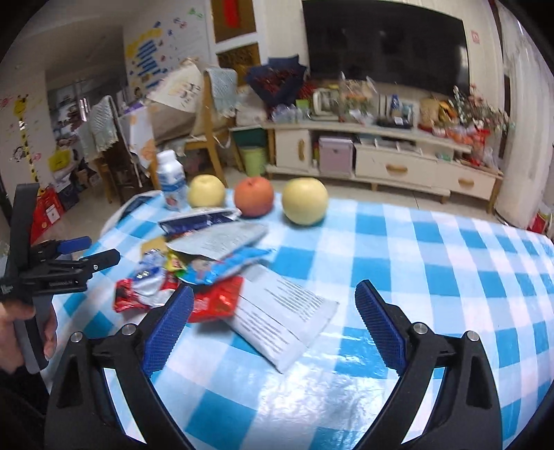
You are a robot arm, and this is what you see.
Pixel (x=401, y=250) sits 0.279m from the camera.
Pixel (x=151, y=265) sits 0.262m from the camera.
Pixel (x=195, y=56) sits 1.427m from the camera.
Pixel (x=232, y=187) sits 1.579m from the camera.
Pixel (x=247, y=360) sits 0.182m from the camera.
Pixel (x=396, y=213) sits 0.357m from the camera.
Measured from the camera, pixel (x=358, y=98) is 1.056m away.
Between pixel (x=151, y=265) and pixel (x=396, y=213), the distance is 0.427m.
